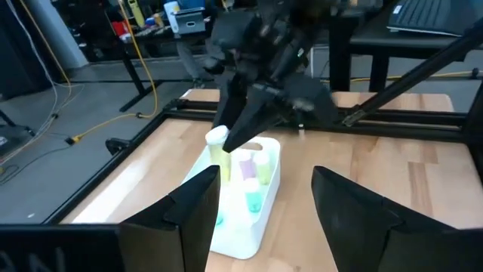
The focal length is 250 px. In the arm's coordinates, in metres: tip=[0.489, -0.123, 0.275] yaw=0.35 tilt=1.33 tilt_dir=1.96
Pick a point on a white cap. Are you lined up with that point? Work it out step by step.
White cap: at (216, 135)
Going straight down, the gripper lands: below the image
Error right in the image ≈ -0.051 m
Error up in the image ≈ 0.153 m
Image right, in the arm's axes = (cos(yaw), sin(yaw)) = (cos(0.35), sin(0.35)) = (0.939, 0.343)
Image up, in the arm's axes = (-sin(yaw), cos(yaw)) = (-0.343, 0.939)
Move = error right × image right + error up × image up = -0.051 × (0.939, 0.343) + 0.153 × (-0.343, 0.939) = (-0.100, 0.126) m
Goal = tip + move = (0.489, -0.123) + (-0.100, 0.126) = (0.389, 0.003) m
Distance to move = √((-0.100)² + 0.126²) = 0.161 m
Lined up (within 0.02 m)? 0.161 ≥ 0.02, so no
